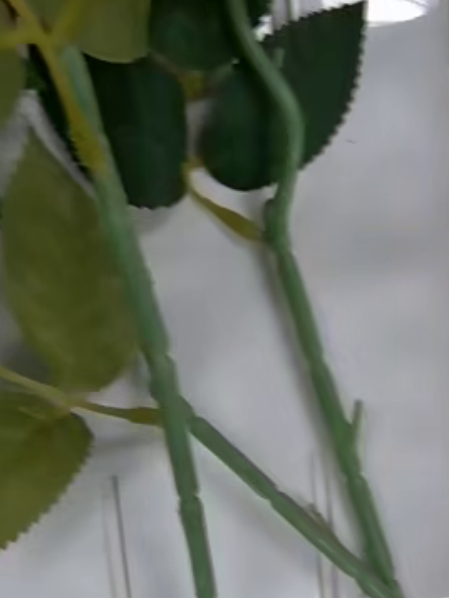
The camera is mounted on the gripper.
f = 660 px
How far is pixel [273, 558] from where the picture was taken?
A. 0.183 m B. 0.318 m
A
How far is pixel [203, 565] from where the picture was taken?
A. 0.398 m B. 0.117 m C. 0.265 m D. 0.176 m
D
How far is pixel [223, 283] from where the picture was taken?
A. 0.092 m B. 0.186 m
B
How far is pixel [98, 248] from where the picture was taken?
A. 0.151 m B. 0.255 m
A
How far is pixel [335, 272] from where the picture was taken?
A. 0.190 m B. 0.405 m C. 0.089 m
A
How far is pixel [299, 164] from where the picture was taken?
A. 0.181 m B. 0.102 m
A
